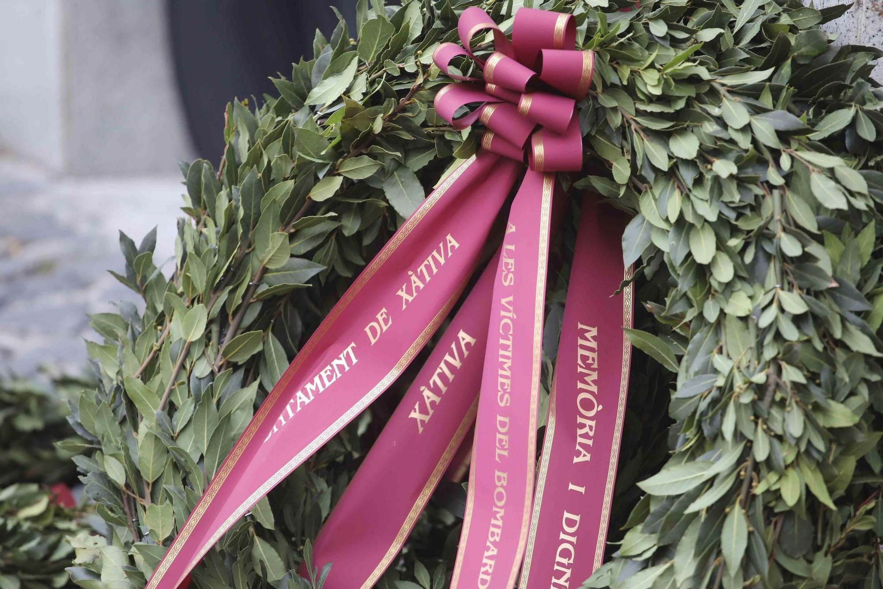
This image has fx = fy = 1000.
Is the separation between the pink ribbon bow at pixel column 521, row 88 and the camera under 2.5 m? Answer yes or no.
Yes
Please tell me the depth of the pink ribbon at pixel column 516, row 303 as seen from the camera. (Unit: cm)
It's 106.6 cm away.
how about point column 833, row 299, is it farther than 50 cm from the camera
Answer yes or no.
Yes
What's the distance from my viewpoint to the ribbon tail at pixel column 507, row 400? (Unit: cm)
Approximately 106.0 cm.
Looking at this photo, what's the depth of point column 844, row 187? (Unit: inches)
37.9 in, roughly.
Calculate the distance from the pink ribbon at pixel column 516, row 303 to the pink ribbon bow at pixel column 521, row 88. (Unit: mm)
Best guess: 225 mm.
